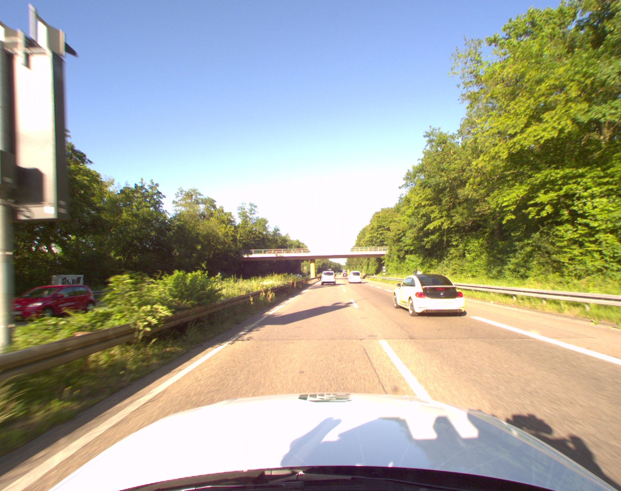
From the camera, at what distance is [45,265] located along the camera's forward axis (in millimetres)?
24866

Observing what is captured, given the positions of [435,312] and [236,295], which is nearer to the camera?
[435,312]

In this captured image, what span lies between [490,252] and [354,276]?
2295 centimetres

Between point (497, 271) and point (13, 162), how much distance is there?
927 inches

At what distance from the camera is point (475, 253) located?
25.2 meters

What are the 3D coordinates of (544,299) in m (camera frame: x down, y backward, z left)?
(2.09, -11.94, -9.07)

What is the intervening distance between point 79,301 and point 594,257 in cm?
2389

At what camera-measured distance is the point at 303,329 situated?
332 inches

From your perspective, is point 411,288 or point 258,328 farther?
point 411,288

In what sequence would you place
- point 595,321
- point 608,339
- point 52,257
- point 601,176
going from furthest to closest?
point 52,257
point 601,176
point 595,321
point 608,339

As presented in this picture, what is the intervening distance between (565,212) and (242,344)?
1610cm

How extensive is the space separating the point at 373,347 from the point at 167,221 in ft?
107

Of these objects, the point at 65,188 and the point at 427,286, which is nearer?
the point at 65,188

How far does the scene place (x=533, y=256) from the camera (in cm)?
1788

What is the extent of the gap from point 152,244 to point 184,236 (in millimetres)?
5989

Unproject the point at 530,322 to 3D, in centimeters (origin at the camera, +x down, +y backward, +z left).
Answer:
(222, -890, -639)

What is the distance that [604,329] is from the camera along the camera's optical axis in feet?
25.5

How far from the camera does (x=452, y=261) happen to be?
30.2 m

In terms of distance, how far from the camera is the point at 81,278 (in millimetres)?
24886

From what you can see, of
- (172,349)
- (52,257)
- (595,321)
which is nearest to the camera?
(172,349)

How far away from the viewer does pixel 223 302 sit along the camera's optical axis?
10.1 meters

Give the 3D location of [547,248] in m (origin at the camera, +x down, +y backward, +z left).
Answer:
(0.20, -16.34, -12.45)

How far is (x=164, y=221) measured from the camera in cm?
3257
